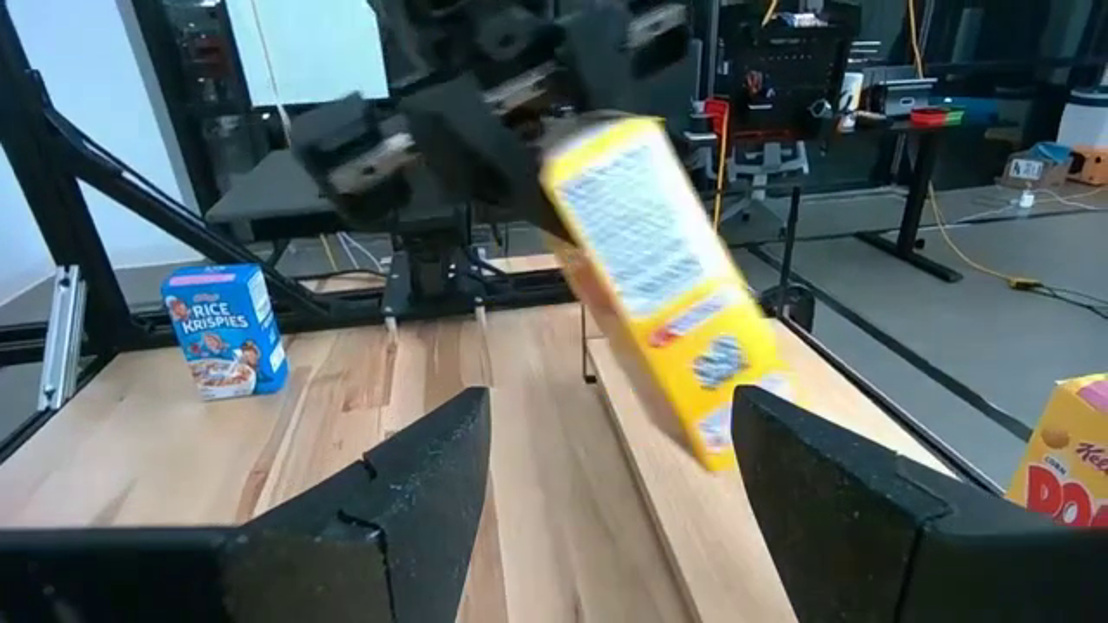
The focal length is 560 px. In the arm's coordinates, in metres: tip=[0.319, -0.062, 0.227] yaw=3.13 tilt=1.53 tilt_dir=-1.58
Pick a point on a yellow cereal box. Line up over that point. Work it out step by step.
Yellow cereal box: at (1060, 483)
Where the gripper would land: below the image
Error right in the image ≈ 0.192 m
Error up in the image ≈ 0.091 m
Image right, in the arm's axes = (cos(yaw), sin(yaw)) = (cos(3.13), sin(3.13)) = (-1.000, 0.012)
Image up, in the arm's axes = (-sin(yaw), cos(yaw)) = (-0.012, -1.000)
Move = error right × image right + error up × image up = 0.192 × (-1.000, 0.012) + 0.091 × (-0.012, -1.000) = (-0.193, -0.089) m
Target = tip + move = (0.319, -0.062) + (-0.193, -0.089) = (0.126, -0.151) m
Length of the move = √((-0.193)² + (-0.089)²) = 0.213 m
Already lined up (within 0.02 m)? 0.213 ≥ 0.02, so no
